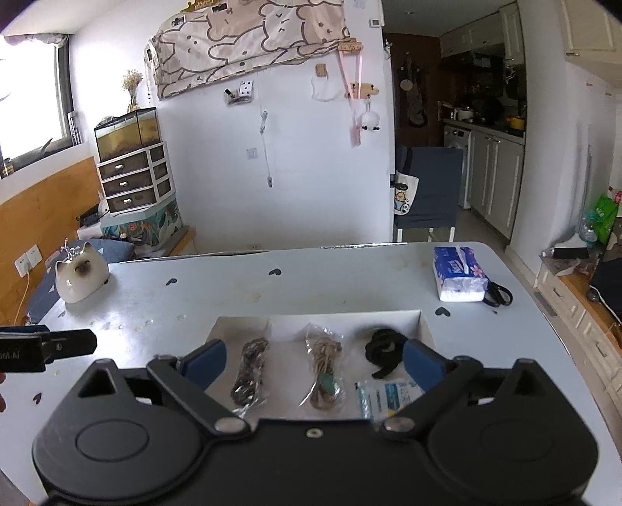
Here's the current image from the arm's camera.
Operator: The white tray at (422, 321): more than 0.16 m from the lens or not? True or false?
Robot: true
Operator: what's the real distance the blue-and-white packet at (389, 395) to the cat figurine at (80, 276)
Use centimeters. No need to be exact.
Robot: ~77 cm
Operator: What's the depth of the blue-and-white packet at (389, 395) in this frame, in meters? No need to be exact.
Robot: ~0.34 m
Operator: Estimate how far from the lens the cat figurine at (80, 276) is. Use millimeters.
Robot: ~576 mm
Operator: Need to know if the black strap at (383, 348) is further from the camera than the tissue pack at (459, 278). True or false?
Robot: false
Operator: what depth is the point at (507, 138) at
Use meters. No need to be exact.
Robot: ~1.67 m
